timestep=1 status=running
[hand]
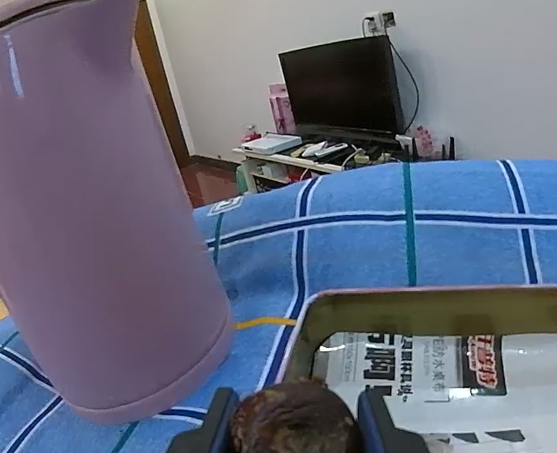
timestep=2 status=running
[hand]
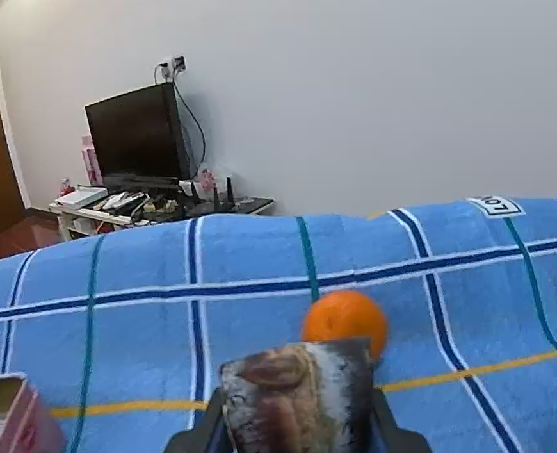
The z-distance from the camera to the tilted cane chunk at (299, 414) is 8.8 cm.
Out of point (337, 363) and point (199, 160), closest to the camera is point (337, 363).
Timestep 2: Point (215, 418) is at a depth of 9.0 cm.
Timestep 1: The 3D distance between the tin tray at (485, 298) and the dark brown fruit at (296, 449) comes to 12.8 cm.
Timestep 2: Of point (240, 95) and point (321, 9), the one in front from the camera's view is point (321, 9).
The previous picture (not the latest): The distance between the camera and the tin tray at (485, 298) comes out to 16.8 cm.
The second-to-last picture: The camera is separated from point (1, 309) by 121.4 cm.
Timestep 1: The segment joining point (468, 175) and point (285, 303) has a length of 16.2 cm.
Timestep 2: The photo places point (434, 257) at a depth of 24.3 cm.
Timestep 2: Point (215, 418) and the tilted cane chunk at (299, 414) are 2.2 cm apart.
